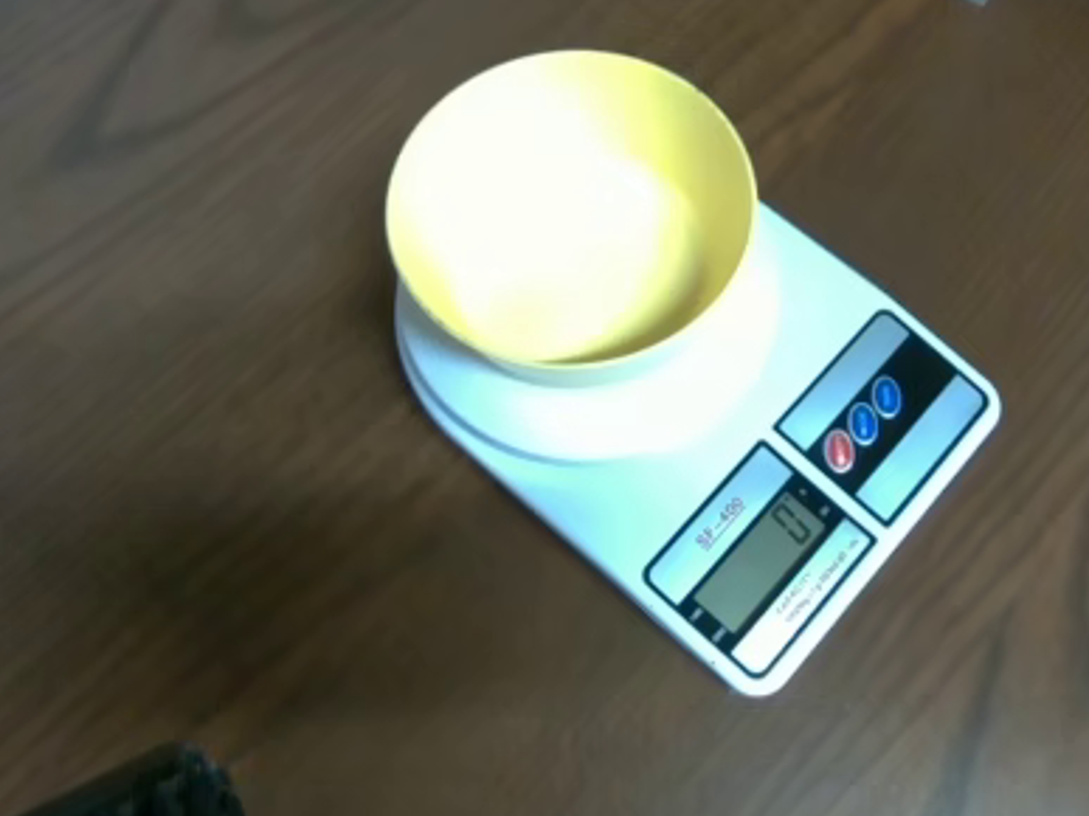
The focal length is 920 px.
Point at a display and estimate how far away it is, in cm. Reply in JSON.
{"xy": [786, 533], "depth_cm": 32.5}
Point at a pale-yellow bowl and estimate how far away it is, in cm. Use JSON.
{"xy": [572, 187], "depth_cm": 33.5}
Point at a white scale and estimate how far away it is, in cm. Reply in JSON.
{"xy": [735, 471], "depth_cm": 32.9}
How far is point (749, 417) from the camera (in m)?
0.33
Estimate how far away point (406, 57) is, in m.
0.41
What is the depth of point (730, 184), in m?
0.30
